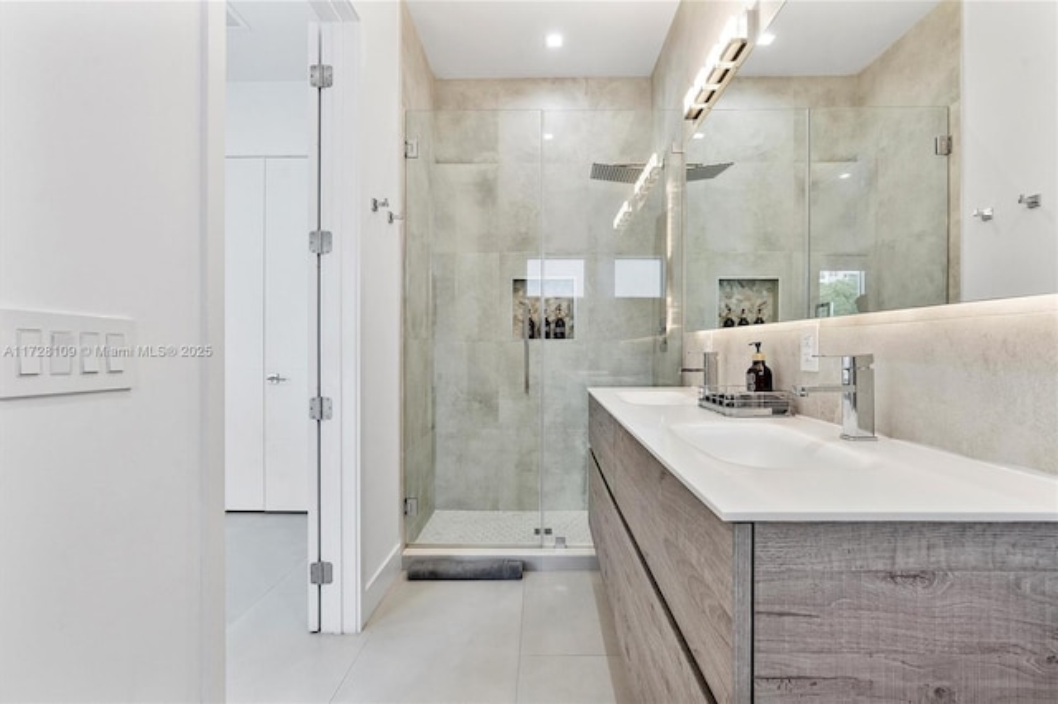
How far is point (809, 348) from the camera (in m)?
1.74
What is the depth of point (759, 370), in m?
2.00
